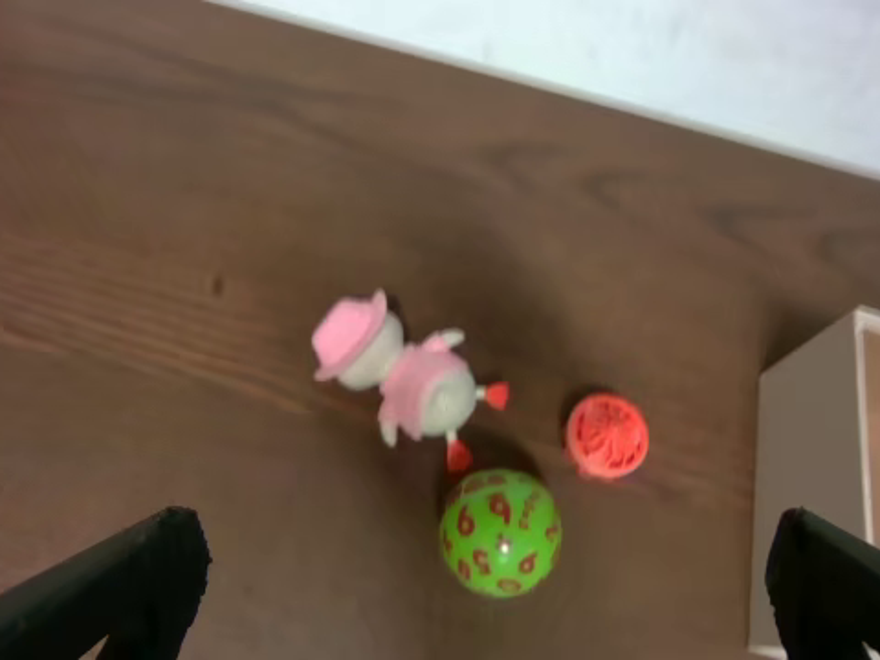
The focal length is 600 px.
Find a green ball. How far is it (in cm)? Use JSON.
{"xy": [501, 534], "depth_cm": 29.7}
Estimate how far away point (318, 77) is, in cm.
51.8
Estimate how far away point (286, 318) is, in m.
0.407
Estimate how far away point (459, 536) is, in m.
0.304
